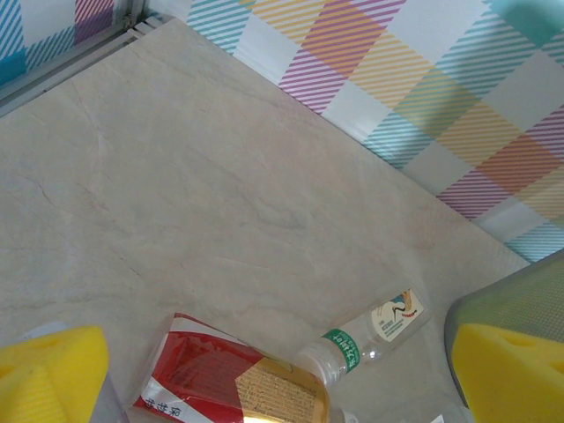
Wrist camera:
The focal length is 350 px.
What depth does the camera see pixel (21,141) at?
Approximately 32.6 centimeters
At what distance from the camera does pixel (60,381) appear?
Approximately 7.4 centimeters
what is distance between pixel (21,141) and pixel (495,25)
Approximately 55.8 centimeters
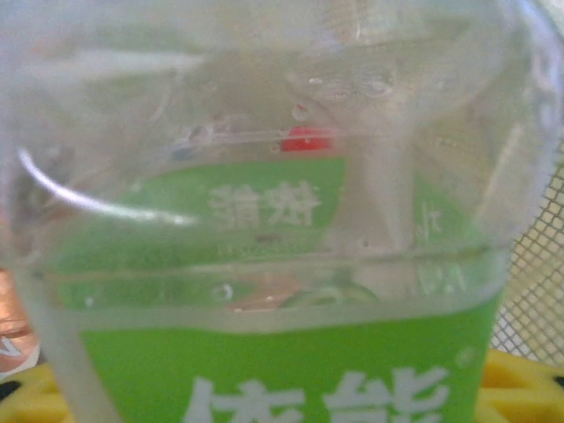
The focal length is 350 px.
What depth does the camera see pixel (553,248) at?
Approximately 39.0 centimeters
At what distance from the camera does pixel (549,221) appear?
Approximately 39.6 centimeters
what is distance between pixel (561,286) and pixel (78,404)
Approximately 48.0 centimeters
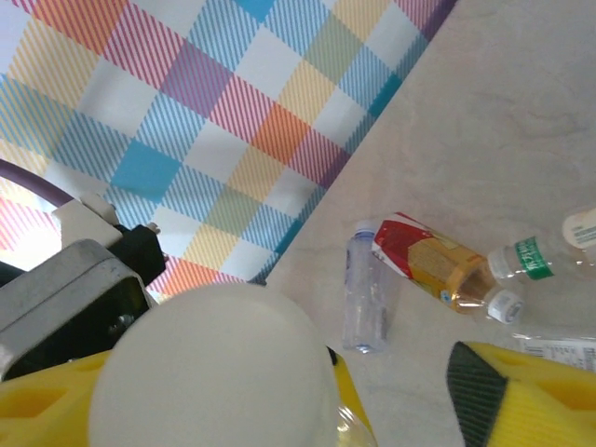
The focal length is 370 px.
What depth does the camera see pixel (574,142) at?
Approximately 39.1 centimeters
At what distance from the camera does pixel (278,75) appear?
Approximately 62.5 centimeters
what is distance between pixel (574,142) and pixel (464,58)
Approximately 23.9 centimeters
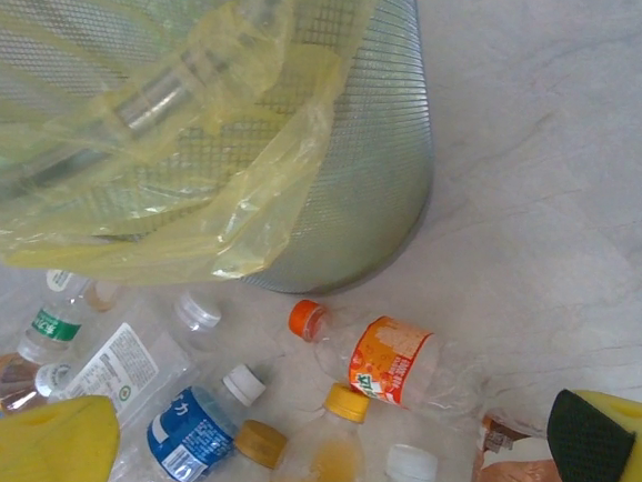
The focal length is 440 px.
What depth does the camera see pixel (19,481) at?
Approximately 6.5 centimeters
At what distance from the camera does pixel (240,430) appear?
Approximately 32.9 centimeters
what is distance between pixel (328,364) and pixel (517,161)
Approximately 22.1 centimeters
